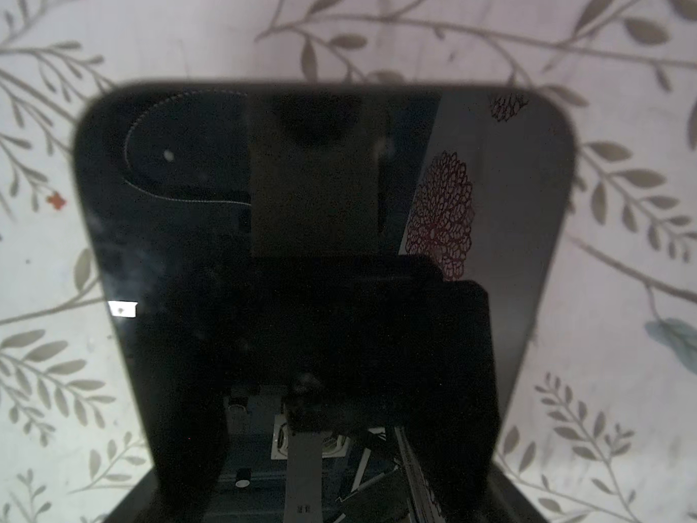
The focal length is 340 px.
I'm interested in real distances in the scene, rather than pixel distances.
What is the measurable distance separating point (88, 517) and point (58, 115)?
106 mm

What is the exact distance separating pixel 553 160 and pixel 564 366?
1.98 inches

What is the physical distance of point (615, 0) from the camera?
7.5 cm

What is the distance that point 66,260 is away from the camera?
7.8 cm

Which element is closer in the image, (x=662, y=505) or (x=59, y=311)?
(x=59, y=311)

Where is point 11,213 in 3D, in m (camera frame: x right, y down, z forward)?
(-0.080, -0.011, 0.075)

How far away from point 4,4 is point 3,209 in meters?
0.041

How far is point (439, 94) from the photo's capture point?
0.076 meters

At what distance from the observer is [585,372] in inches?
3.73

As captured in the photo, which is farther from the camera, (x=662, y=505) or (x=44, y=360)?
(x=662, y=505)

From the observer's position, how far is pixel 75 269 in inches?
3.11

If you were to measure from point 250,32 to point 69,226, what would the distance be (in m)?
0.059

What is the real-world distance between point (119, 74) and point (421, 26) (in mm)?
65

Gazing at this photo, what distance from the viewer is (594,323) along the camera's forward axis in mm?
92

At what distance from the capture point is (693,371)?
97 mm

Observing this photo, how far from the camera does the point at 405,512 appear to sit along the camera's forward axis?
0.242 ft

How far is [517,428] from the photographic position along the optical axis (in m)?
0.097

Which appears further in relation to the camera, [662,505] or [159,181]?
[662,505]

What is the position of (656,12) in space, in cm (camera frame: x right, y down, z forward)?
(6.4, -4.8, 7.6)

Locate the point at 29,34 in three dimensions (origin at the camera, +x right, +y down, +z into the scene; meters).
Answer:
(-0.067, -0.045, 0.068)
